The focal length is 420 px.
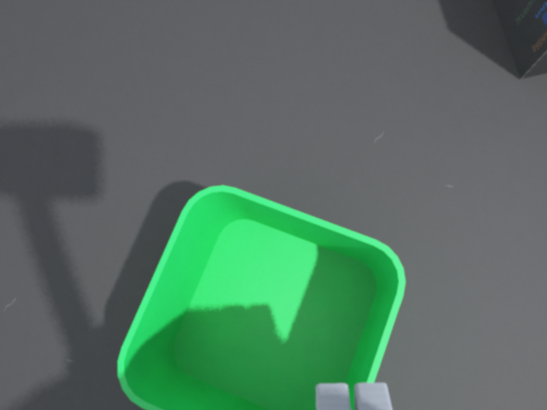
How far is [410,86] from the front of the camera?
0.774 ft

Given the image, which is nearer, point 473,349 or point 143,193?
point 473,349

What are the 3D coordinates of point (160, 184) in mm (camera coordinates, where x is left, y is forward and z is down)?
(62, 236, -11)

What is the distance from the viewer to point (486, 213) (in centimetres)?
21.6

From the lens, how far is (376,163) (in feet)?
0.75

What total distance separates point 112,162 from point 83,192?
0.02 m

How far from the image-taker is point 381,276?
7.54 inches

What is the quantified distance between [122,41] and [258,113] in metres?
0.10

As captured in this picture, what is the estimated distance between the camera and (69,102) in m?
0.25

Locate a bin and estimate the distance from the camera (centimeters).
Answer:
[258,322], 21.1 centimeters

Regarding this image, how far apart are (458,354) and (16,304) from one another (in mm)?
229

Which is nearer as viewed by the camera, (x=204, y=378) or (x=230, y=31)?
(x=204, y=378)

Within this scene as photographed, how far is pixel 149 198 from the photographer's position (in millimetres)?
235

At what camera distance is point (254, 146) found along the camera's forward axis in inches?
9.30

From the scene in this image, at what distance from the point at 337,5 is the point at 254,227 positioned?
0.14 m

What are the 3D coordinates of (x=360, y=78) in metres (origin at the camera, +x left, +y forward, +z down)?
(-0.049, 0.240, -0.072)

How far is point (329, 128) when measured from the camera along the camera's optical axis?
0.770ft
